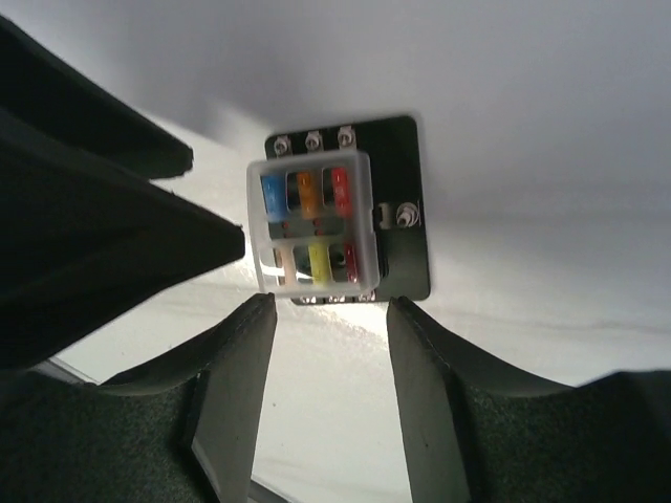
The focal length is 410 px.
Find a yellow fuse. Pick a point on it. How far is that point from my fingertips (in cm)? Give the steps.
Where the fingertips would meet: at (322, 304), depth ≈ 14.9 cm
Yellow fuse: at (318, 250), depth ≈ 17.3 cm
Forward = object depth - fingertip depth = 17.3 - 14.9 = 2.4 cm
Right of the fingertips ≈ -0.3 cm
Down from the fingertips ≈ -1.9 cm
Distance = √(forward² + right² + down²) = √(2.4² + (-0.3)² + (-1.9)²) = 3.1 cm
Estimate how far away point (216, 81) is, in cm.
19.3
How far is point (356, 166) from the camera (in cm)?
16.6
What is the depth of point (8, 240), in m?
0.098
